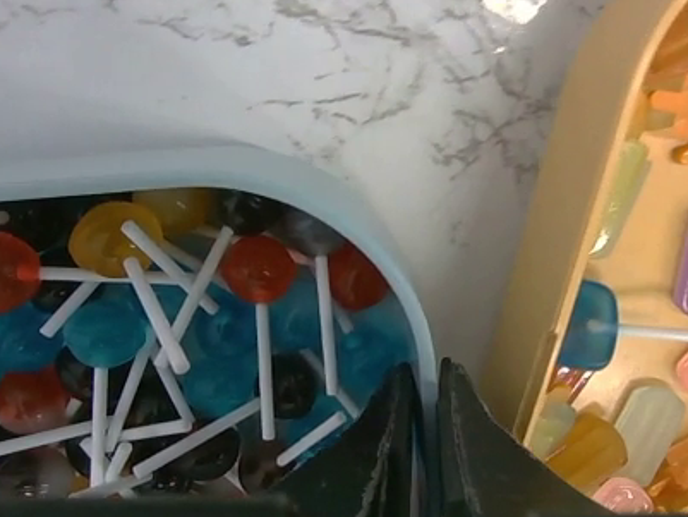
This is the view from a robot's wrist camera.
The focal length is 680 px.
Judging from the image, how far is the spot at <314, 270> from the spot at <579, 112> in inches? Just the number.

2.5

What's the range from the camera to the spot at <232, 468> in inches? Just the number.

6.1

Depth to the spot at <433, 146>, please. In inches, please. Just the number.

6.0

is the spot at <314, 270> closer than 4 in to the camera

No.

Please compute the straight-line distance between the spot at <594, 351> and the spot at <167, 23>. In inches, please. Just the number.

4.5

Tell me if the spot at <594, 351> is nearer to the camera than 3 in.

No.

